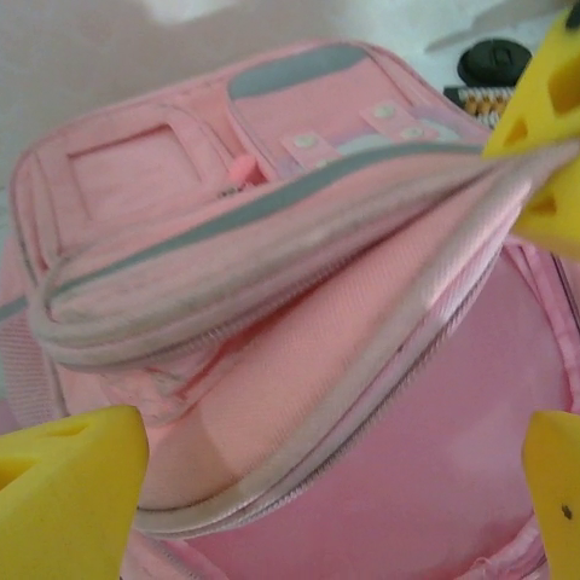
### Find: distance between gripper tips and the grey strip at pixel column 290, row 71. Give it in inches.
12.5 inches

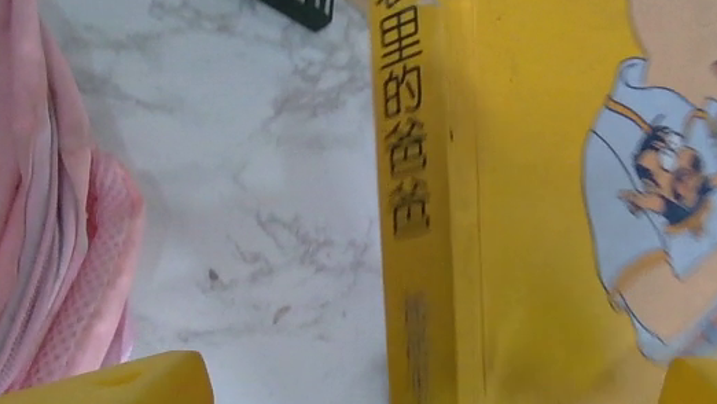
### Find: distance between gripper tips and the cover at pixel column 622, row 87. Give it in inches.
2.3 inches

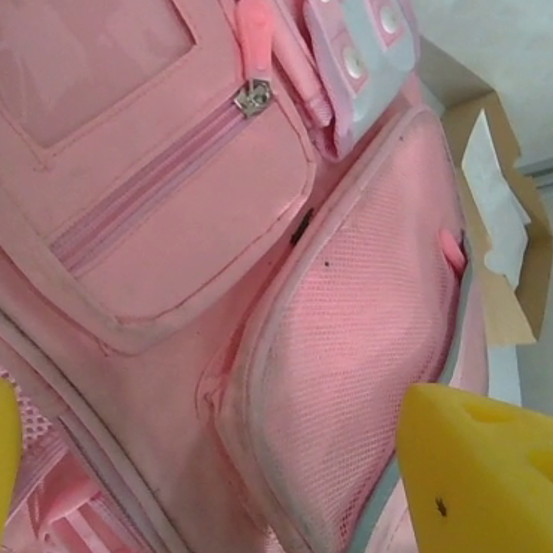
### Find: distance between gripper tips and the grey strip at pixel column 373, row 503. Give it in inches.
5.8 inches

